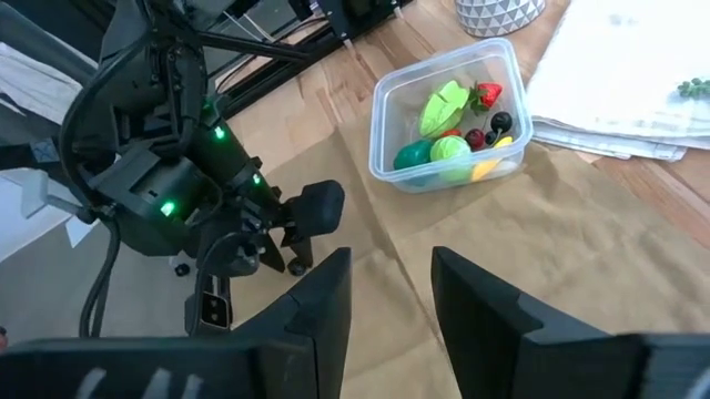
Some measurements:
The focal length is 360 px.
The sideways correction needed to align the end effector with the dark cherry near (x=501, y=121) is 6 inches to the right.
